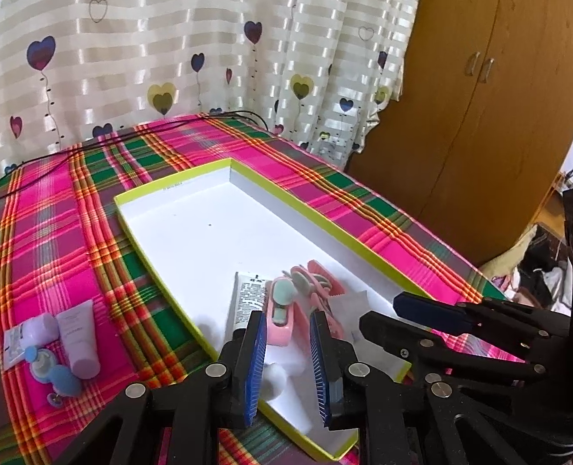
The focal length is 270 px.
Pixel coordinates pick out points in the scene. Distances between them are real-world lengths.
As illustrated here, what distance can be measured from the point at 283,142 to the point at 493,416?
0.48m

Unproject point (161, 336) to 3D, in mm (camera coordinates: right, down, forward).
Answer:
(-90, 73, 169)

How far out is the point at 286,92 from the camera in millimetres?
702

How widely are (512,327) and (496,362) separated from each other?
4.9cm

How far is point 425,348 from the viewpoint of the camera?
0.344ft

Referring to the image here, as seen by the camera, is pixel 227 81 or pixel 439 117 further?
pixel 439 117

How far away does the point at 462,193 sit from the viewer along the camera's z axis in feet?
2.77

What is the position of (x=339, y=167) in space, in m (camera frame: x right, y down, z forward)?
(0.208, -0.257, 1.022)

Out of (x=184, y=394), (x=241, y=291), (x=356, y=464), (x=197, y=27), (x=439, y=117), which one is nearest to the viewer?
(x=184, y=394)

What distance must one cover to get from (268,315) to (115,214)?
21.2cm

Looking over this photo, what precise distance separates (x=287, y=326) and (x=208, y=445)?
125mm

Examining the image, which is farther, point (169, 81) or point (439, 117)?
point (439, 117)

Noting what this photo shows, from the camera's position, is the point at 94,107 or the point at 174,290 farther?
the point at 94,107

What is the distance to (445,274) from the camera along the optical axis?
271mm

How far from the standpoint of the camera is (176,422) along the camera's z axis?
0.05 meters

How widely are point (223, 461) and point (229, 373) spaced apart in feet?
0.33

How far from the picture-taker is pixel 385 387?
0.214 feet

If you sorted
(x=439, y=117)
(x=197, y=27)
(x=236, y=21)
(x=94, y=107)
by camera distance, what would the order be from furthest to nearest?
1. (x=439, y=117)
2. (x=236, y=21)
3. (x=197, y=27)
4. (x=94, y=107)

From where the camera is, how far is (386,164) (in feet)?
3.36

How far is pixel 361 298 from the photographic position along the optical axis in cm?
19.9

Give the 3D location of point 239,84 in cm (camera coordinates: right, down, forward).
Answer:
(-12.5, -39.6, 63.2)

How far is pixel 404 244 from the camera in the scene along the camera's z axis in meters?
0.30

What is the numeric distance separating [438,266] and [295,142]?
2.152ft
